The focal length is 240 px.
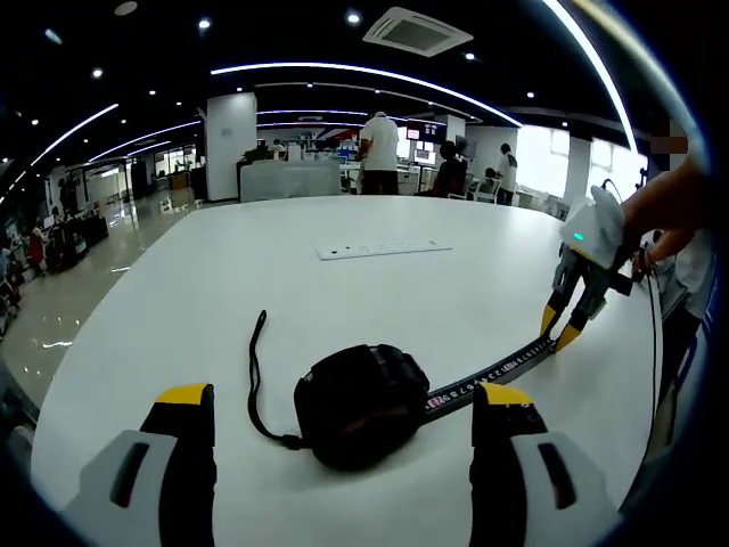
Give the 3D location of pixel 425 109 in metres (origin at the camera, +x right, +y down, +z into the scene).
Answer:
(2.070, -4.822, 5.370)

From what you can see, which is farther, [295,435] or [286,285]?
[286,285]

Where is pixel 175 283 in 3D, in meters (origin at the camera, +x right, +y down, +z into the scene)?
(-0.306, 0.008, 0.330)

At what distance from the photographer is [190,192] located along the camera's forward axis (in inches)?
169.53

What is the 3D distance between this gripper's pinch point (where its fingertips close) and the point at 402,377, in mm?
25

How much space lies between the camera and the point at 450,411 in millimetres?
172

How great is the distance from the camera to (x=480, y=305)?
31.5 cm

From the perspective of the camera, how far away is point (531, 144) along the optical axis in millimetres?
3997

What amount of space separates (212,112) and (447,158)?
520.4 cm

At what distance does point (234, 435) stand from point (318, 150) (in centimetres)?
600.1

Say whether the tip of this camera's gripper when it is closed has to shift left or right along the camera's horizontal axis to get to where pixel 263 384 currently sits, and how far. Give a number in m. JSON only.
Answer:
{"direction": "left", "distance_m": 0.085}

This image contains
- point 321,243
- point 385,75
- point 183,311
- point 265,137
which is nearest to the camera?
point 183,311

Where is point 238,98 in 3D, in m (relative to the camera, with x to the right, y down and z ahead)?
(-2.713, -4.260, 3.972)

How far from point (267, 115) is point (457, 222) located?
6175 millimetres

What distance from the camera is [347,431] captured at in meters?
0.12

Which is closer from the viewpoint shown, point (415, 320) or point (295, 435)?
point (295, 435)

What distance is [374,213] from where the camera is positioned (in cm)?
74.3

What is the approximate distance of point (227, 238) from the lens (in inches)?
20.16

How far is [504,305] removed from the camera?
0.32m

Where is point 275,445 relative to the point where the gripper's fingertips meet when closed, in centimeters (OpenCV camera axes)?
(-6.3, 6.8, 2.7)

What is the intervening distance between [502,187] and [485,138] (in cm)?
289.5

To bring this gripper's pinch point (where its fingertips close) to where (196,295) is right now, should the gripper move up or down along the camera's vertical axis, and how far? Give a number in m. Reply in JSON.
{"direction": "up", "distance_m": 0.033}

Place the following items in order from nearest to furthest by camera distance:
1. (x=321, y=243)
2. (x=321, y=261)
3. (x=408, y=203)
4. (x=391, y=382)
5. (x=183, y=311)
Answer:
(x=391, y=382) → (x=183, y=311) → (x=321, y=261) → (x=321, y=243) → (x=408, y=203)

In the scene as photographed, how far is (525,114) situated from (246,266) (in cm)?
661.9

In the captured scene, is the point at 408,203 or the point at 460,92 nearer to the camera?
the point at 408,203

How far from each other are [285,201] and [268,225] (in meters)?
0.34

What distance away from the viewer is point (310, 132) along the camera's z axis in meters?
5.23
